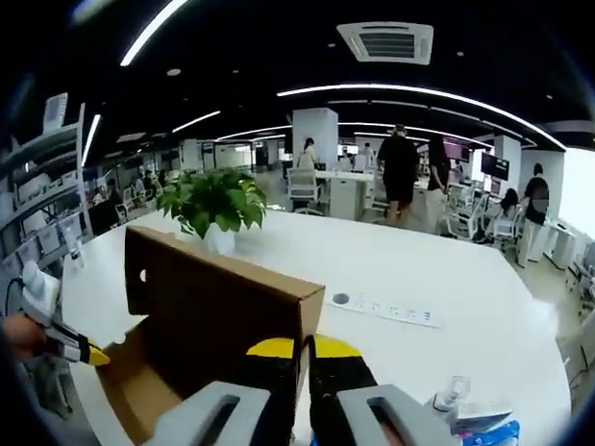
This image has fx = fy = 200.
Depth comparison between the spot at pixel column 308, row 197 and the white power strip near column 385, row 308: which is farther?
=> the spot at pixel column 308, row 197
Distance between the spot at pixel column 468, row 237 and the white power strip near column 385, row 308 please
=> 241 cm
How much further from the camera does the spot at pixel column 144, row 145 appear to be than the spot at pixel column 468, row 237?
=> 243 cm
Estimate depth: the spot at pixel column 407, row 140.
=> 219 cm
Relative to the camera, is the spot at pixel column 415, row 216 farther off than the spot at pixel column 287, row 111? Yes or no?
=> no
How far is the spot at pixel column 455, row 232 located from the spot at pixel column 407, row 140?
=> 134 cm
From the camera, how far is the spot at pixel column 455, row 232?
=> 207 cm
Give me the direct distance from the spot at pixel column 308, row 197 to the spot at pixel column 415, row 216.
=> 169 cm
